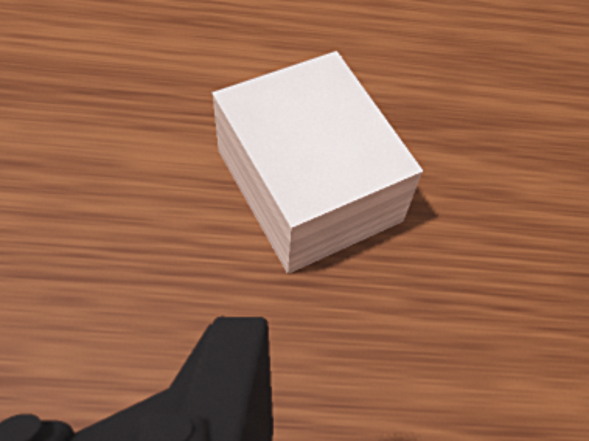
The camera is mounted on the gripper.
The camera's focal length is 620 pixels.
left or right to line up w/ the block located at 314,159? Left.
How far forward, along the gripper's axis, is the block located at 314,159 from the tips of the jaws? ~10.6 centimeters.
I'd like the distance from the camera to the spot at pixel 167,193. ~21.0 centimeters.
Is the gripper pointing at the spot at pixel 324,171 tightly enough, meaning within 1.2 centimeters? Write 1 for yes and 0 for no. 0
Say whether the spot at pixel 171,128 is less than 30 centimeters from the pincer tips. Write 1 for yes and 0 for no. 1
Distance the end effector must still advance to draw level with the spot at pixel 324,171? ~10.3 centimeters.
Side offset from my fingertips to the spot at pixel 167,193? 8.1 centimeters left.
